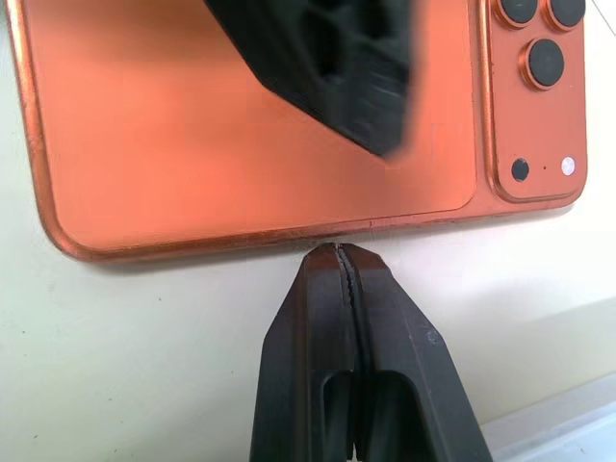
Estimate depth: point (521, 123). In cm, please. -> Roughly 11.9 cm.
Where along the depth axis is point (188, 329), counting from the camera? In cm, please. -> About 9.3 cm from the camera.
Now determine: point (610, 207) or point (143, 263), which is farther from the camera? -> Point (610, 207) lies farther out.
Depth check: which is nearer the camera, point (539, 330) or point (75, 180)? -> Point (75, 180) is the nearer one.
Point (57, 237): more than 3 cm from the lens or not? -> yes
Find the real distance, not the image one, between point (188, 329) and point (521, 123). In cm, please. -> They're about 11.6 cm apart.
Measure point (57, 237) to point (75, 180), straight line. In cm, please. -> About 1.3 cm.
